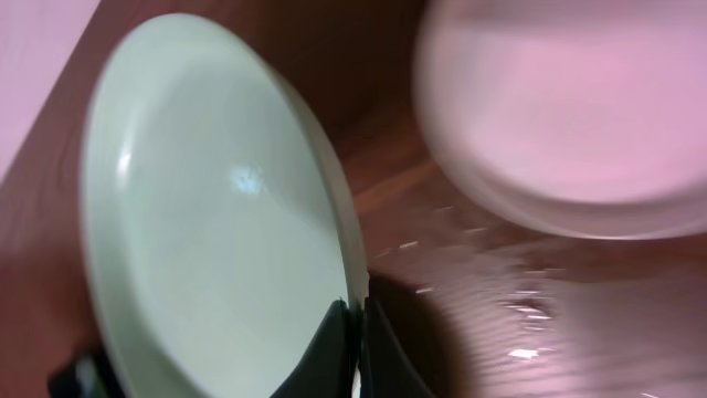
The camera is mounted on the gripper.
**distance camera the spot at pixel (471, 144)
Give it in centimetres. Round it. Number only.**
23

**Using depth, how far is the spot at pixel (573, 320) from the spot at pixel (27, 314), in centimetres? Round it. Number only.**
85

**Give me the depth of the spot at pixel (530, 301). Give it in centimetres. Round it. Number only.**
23

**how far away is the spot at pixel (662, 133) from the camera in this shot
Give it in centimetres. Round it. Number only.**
18

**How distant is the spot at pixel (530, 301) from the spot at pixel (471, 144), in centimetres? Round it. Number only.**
11

